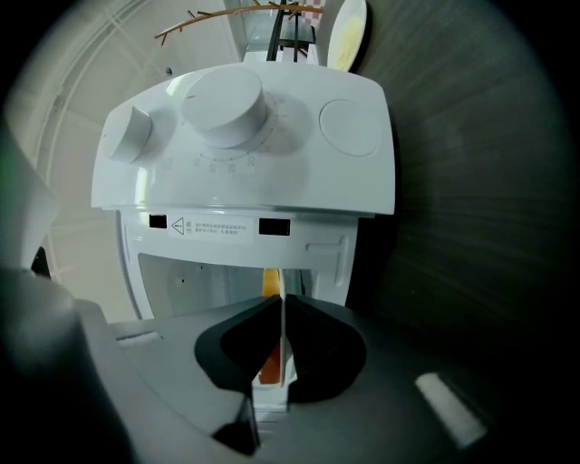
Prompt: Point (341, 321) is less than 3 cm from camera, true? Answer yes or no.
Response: no

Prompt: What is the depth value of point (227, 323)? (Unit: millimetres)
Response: Depth: 60 mm.

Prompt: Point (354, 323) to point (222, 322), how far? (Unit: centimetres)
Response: ~7.0 cm

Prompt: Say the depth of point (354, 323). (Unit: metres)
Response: Depth: 0.061 m.

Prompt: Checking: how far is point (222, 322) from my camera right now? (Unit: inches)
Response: About 2.4 in.

